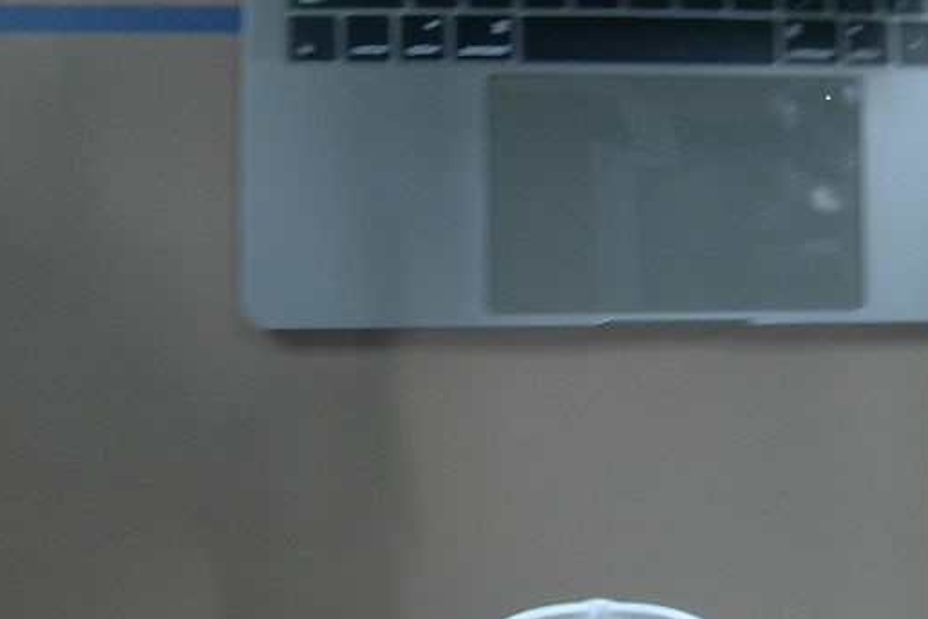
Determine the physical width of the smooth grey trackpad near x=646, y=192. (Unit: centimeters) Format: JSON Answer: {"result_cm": 8.5}
